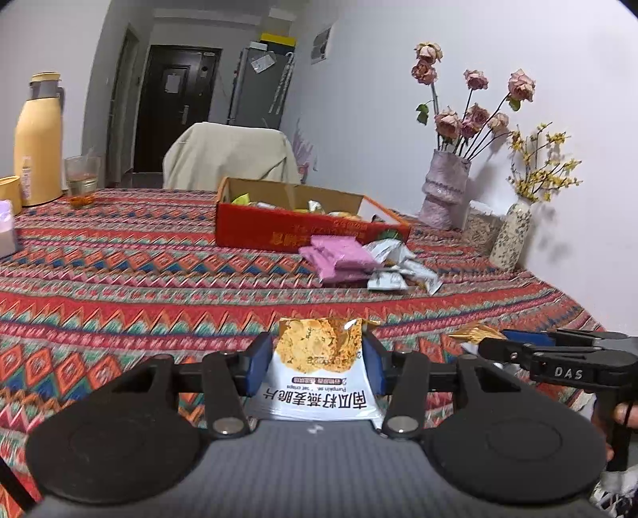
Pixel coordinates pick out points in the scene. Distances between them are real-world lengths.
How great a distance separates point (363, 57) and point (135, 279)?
1752 mm

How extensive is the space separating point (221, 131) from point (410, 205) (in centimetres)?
87.4

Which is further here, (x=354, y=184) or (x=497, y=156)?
(x=354, y=184)

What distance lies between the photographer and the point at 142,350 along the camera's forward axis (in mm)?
217

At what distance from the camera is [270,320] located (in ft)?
0.984

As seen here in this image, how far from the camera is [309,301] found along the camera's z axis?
0.349 meters

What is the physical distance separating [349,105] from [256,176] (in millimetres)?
830

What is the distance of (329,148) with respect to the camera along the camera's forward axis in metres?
1.857

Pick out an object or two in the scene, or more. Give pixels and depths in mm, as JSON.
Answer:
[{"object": "snack packet", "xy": [319, 379], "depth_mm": 122}]

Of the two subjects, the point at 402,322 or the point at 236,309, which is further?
the point at 402,322

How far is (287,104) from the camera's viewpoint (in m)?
2.722

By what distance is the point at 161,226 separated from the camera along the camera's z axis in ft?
1.505

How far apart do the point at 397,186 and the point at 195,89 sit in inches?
160.68

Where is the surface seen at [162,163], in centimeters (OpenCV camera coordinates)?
(-245.6, -162.1, 408.4)

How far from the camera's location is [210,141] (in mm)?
1147

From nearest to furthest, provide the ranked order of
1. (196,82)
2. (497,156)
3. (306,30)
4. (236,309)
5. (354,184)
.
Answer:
(236,309) < (497,156) < (354,184) < (306,30) < (196,82)

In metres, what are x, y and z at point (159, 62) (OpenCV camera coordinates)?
(-2.383, -3.086, 3.267)

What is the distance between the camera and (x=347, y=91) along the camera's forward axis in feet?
5.304
